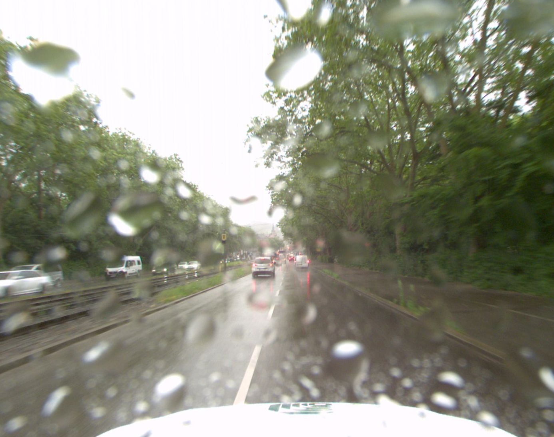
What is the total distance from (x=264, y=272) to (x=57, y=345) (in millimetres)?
24240

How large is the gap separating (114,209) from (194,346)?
180ft

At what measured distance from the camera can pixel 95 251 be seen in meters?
47.8

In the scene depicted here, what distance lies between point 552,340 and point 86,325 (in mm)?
9206

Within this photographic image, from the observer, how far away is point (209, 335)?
7.69m

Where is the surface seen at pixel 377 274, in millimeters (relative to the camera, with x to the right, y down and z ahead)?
(6964, 3842, 26287)

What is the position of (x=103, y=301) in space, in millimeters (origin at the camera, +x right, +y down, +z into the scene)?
(-6691, 3203, 15109)

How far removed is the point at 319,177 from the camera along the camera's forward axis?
40.5m

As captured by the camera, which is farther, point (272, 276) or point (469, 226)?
point (272, 276)

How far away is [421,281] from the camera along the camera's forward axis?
1879 cm

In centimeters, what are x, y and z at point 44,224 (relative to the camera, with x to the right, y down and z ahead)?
(-2176, 74, 3767)

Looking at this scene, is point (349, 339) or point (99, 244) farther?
point (99, 244)

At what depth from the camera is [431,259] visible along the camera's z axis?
19820 millimetres

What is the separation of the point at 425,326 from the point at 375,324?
1.08 meters

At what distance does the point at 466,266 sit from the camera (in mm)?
15979

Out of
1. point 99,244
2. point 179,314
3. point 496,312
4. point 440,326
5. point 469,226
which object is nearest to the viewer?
point 440,326

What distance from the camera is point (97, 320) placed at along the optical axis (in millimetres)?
9812

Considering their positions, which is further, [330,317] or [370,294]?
[370,294]

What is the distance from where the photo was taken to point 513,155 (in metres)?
12.3

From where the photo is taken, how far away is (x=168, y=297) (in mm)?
14221

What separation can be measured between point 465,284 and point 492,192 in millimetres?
4295

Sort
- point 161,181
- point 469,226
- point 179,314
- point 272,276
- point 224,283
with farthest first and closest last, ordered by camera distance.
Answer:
1. point 161,181
2. point 272,276
3. point 224,283
4. point 469,226
5. point 179,314

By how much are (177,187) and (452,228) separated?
2281 inches
